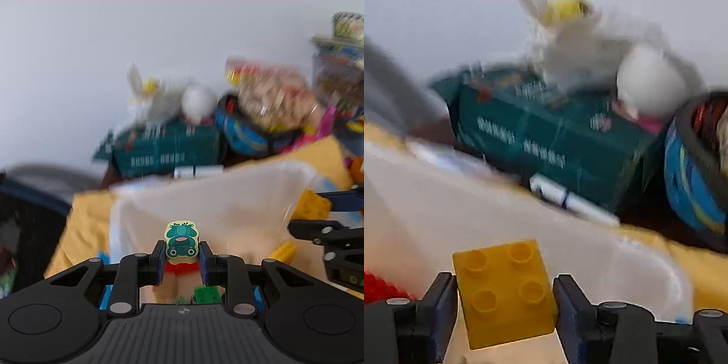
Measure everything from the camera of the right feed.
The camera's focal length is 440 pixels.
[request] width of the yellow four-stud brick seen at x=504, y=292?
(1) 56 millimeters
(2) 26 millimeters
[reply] 2
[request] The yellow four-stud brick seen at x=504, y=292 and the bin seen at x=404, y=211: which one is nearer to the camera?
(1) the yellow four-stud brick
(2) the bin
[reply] 1
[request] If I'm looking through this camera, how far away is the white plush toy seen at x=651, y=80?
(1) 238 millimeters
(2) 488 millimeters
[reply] 2
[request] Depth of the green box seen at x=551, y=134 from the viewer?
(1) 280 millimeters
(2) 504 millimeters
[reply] 2
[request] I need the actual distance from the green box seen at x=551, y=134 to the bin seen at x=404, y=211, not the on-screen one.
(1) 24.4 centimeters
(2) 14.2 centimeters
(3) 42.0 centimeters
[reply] 1
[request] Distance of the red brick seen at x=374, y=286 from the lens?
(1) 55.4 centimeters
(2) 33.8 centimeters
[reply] 2
